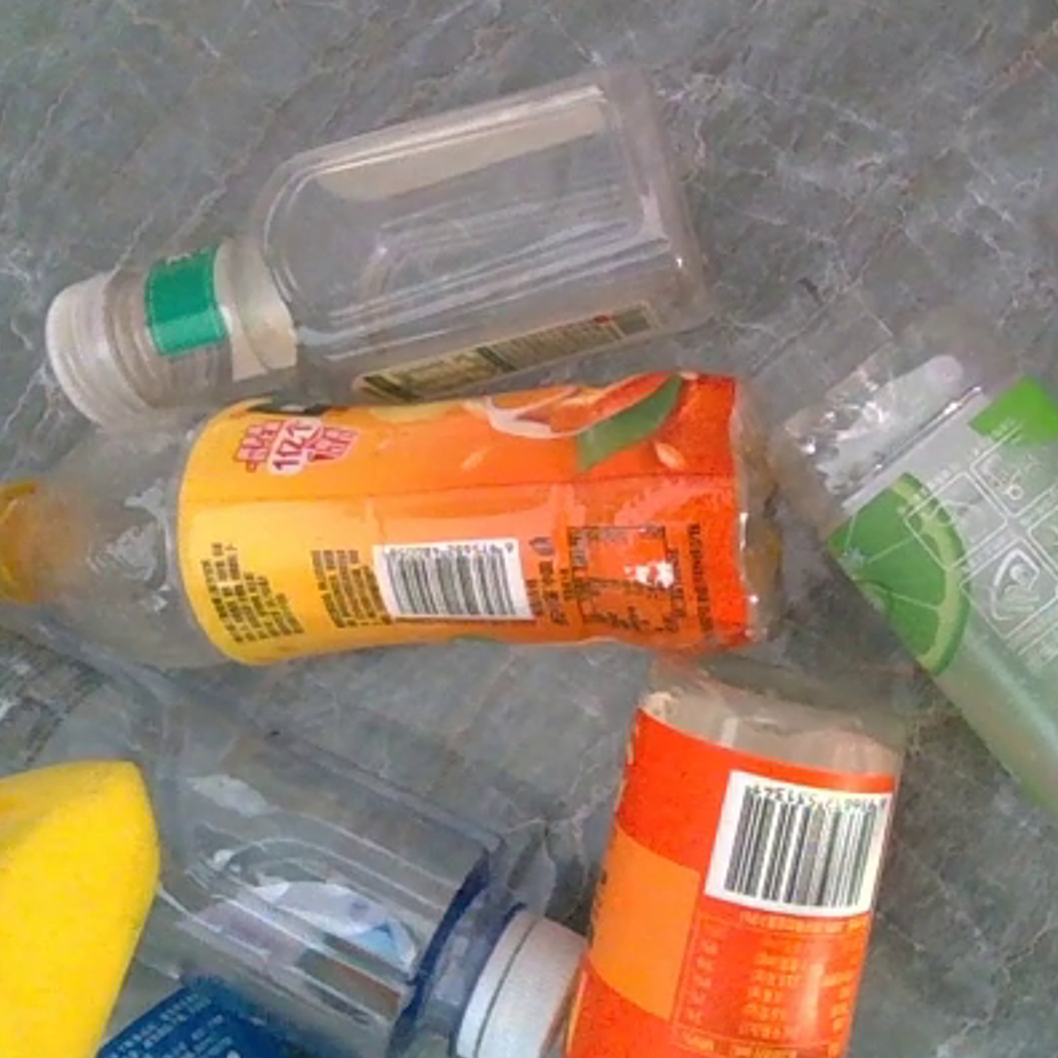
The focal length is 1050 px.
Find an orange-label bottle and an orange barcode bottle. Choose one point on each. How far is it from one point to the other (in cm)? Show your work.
Orange-label bottle: pixel (565, 511), depth ≈ 21.4 cm
Orange barcode bottle: pixel (744, 864), depth ≈ 19.5 cm
Offset across the image ≈ 7.4 cm
Depth offset = 21.4 - 19.5 = 1.9 cm
Total distance = √(offset across the image² + depth offset²) = √(7.4² + 1.9²) = 7.6 cm
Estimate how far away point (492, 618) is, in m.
0.224
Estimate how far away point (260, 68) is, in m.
0.319
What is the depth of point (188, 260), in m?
0.257
